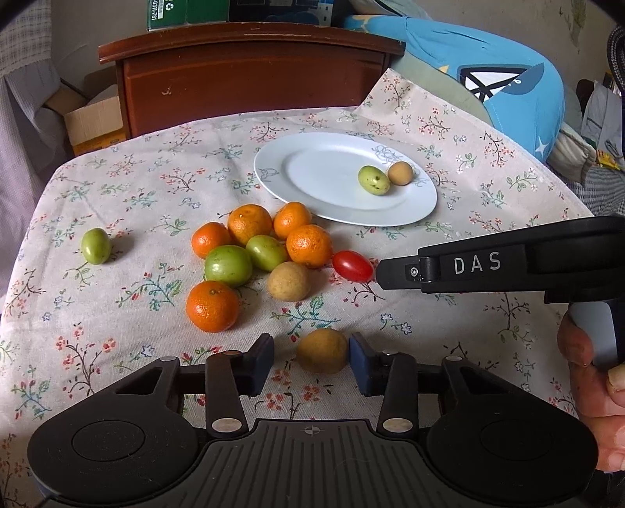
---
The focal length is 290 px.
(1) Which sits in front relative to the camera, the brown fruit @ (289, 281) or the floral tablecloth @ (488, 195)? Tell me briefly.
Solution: The brown fruit is nearer the lens.
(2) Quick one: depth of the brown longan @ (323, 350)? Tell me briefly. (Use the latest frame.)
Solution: Maybe 15.0cm.
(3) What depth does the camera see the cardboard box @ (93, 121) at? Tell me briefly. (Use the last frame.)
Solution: I'd estimate 37.4cm.
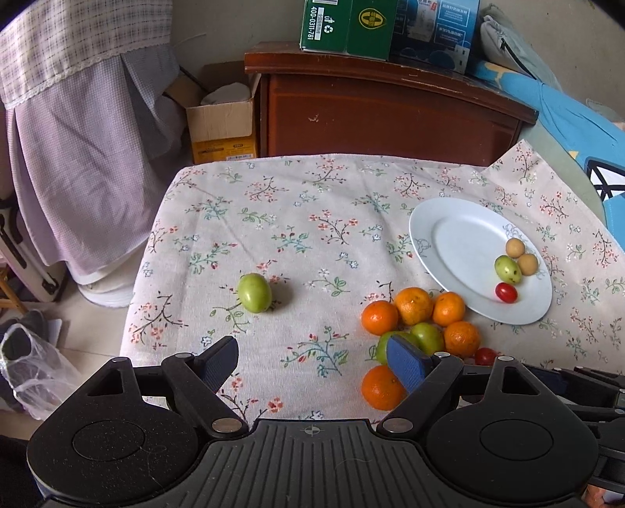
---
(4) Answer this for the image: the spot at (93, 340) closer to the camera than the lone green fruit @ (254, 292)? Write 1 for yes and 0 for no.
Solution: 0
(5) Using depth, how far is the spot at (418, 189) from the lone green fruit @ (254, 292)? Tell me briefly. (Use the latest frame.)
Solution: Estimated: 28.9cm.
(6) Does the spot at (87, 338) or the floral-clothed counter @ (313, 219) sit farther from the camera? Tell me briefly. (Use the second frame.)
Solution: The spot at (87, 338), I'd say.
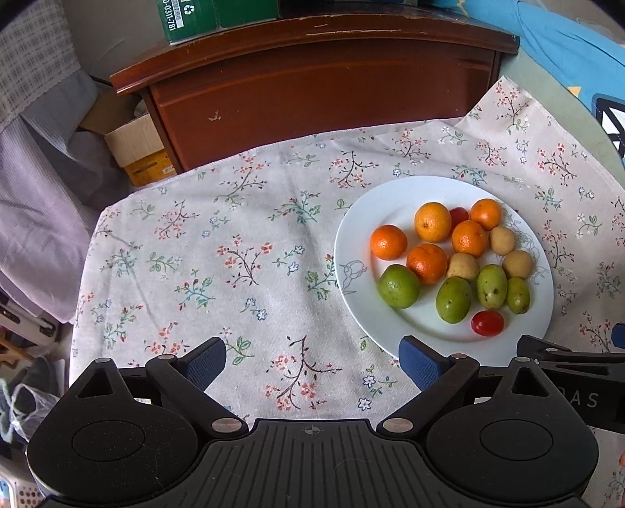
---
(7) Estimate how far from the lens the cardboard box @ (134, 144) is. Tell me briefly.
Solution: 38.7cm or so.
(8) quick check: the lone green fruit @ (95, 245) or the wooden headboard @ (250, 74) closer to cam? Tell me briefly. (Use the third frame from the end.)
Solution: The lone green fruit.
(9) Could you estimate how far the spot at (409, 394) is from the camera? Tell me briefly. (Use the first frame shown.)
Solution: Estimated at 7.4cm.
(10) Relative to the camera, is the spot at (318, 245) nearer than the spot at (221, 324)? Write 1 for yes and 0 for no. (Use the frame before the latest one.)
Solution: 0
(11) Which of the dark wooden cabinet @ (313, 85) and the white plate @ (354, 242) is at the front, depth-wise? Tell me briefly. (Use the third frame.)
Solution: Looks like the white plate.
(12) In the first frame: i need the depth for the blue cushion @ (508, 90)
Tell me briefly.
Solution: Estimated at 26.5cm.
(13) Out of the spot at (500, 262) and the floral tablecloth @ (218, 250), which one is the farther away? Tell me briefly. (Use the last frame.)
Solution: I think the floral tablecloth @ (218, 250).
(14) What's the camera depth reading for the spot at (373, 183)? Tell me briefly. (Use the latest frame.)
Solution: The camera is 29.8cm from the spot at (373, 183).
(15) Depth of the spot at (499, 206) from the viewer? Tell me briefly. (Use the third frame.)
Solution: 23.0cm.
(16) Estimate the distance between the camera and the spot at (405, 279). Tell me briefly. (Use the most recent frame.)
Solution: It's roughly 19.8cm from the lens.
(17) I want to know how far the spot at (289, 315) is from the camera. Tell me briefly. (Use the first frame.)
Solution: The camera is 19.0cm from the spot at (289, 315).
